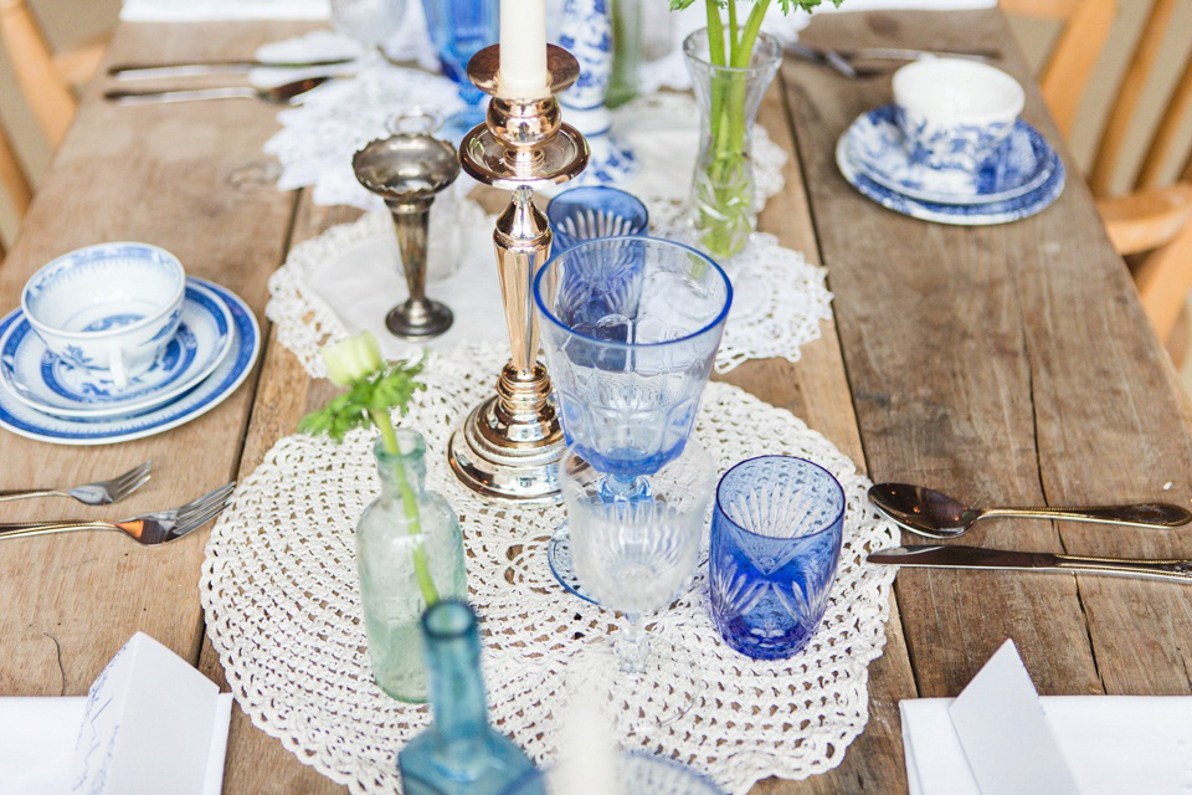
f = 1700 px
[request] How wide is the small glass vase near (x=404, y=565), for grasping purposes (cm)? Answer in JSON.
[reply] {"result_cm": 5}
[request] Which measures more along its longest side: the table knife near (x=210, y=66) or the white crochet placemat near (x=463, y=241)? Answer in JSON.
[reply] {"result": "white crochet placemat"}
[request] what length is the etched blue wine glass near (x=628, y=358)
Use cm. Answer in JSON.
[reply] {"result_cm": 18}
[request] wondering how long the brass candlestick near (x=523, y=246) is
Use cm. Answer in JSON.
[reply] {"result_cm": 24}
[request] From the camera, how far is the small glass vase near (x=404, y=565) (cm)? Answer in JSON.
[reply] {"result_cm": 80}
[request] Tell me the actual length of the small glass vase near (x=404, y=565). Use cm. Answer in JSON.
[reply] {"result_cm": 13}
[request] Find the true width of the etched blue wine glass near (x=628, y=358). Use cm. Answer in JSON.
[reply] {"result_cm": 8}
